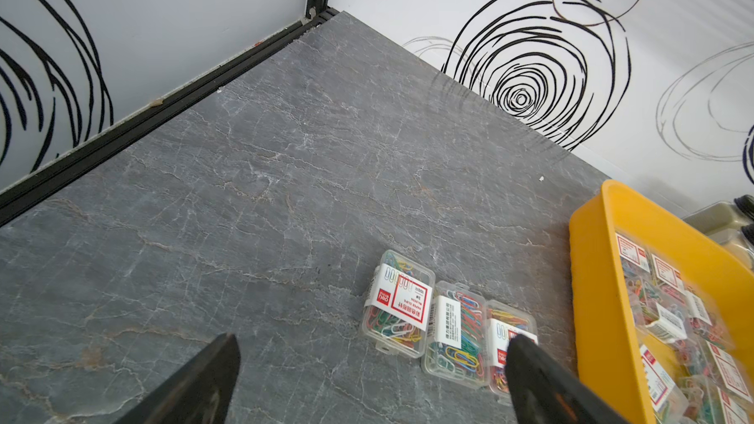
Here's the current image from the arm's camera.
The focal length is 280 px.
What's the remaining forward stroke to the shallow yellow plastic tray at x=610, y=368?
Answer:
82 millimetres
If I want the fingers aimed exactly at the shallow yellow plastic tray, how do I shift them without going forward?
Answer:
right 200 millimetres, down 147 millimetres
